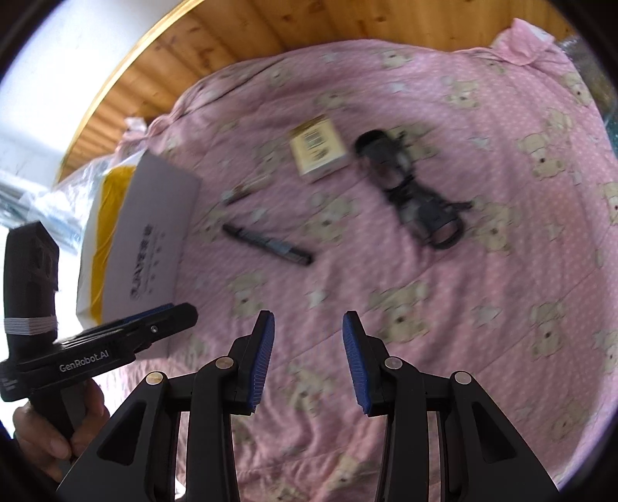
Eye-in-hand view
Along the camera's viewing axis, the point at (x=430, y=318) is 0.190 m out.
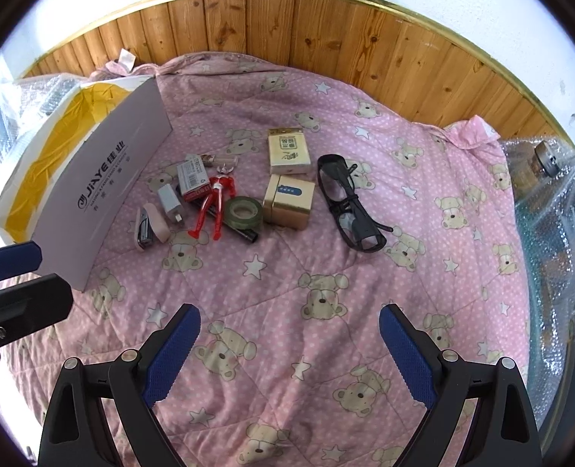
Along the camera's viewing axis, the point at (x=457, y=294) is 0.260 m out.
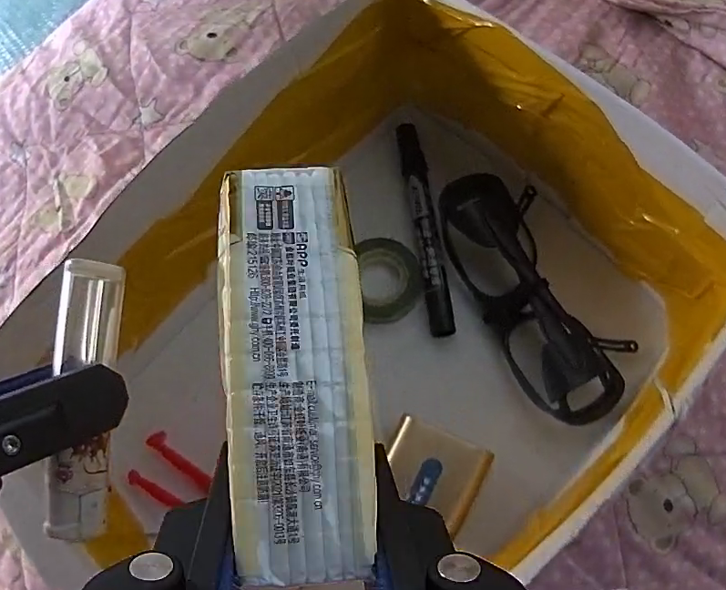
Along the camera's viewing axis, the point at (x=629, y=47) is 0.332 m out.
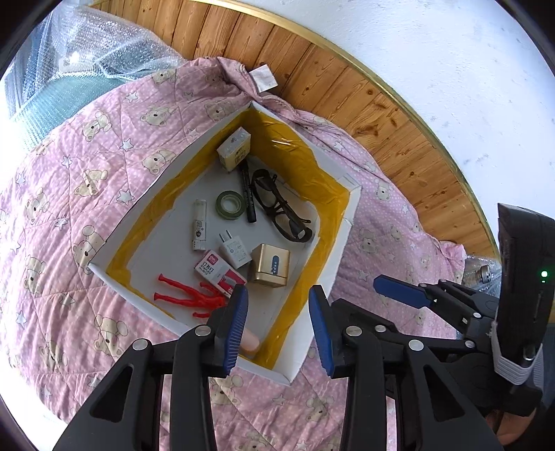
Along the camera's viewing axis, the point at (x=162, y=130) is 0.323 m out.
